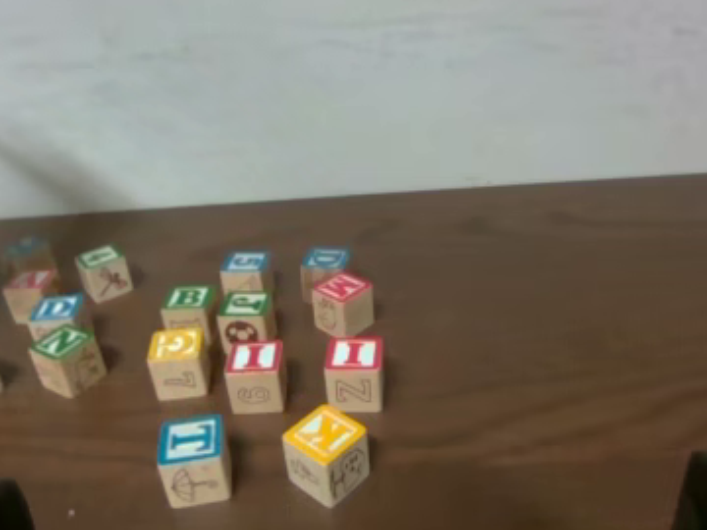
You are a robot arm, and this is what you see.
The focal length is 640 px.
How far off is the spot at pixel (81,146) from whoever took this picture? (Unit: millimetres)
604
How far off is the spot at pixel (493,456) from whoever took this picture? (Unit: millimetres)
322
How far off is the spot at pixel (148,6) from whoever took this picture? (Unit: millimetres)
546
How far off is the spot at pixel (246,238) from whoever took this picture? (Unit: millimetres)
562
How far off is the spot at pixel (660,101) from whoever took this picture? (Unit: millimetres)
593
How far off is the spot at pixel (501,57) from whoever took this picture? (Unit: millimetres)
573
